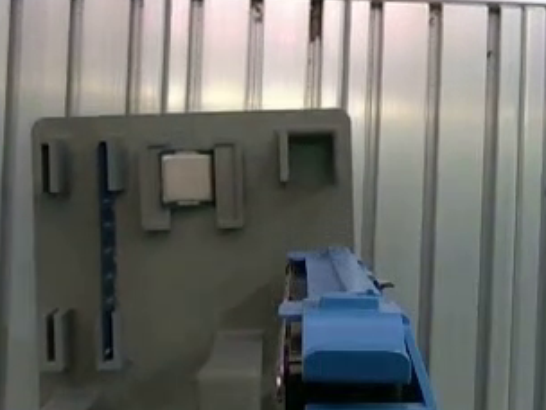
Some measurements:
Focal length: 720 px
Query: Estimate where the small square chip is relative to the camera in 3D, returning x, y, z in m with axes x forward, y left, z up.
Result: (0.454, 0.068, 0.002)
